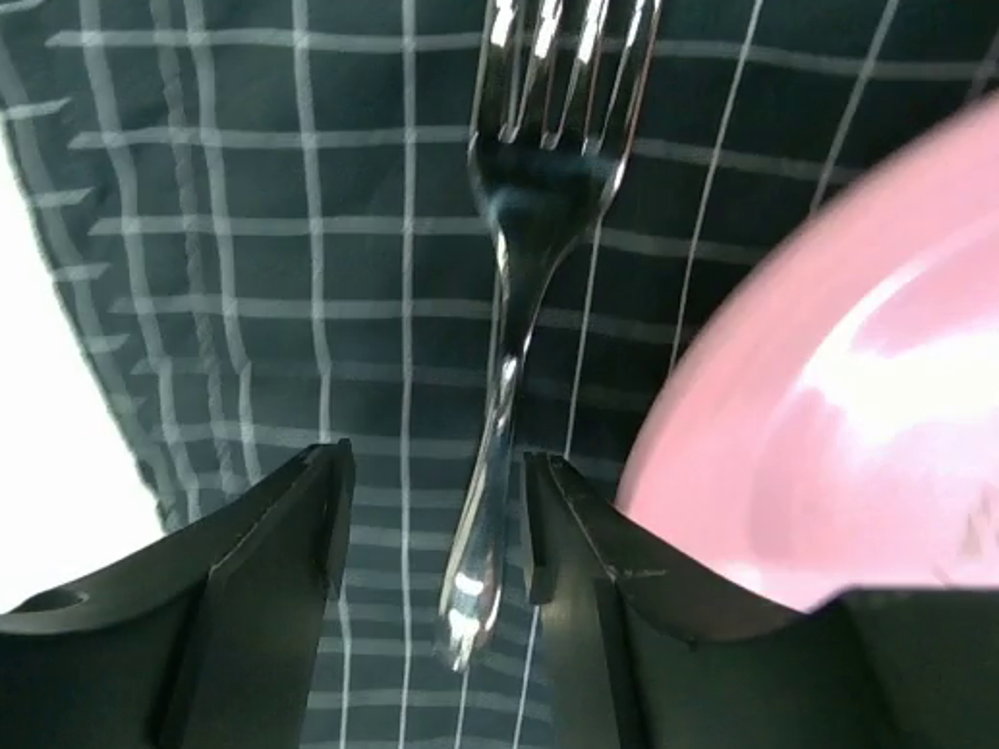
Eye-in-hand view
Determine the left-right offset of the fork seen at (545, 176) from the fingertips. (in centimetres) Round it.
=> right by 2 centimetres
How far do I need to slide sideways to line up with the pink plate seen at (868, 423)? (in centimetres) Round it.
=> right by 8 centimetres
